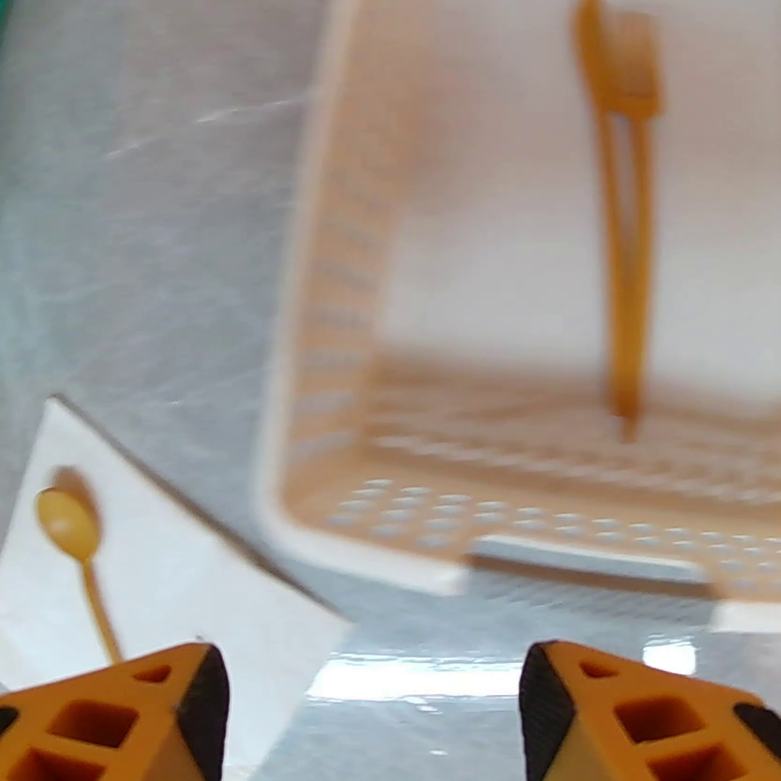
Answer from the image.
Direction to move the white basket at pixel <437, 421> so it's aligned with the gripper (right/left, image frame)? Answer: Left
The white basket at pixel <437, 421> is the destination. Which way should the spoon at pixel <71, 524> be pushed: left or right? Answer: Right
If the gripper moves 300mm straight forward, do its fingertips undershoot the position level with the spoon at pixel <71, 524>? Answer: No
